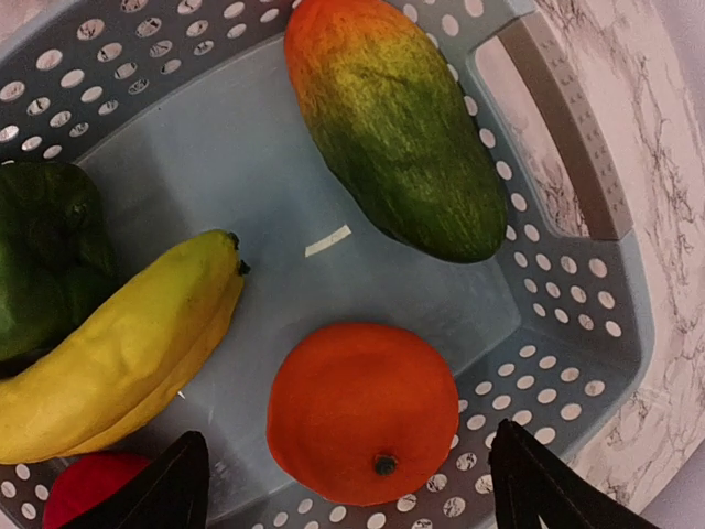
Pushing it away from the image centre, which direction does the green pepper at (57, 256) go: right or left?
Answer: left
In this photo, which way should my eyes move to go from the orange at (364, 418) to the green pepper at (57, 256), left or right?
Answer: left
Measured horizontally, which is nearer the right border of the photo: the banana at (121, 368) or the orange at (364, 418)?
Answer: the orange
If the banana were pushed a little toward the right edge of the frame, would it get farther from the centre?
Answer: no
